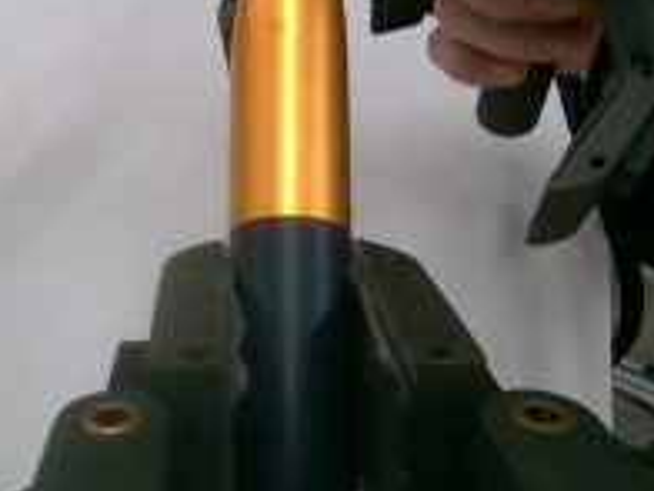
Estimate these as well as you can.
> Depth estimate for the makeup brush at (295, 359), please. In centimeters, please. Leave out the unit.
8.1
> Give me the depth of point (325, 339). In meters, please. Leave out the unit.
0.083
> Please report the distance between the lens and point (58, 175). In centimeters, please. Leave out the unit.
28.6
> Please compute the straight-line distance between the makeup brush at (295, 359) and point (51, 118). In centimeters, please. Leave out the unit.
27.1
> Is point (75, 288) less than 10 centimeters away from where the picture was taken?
no
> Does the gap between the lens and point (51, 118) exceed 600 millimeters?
no
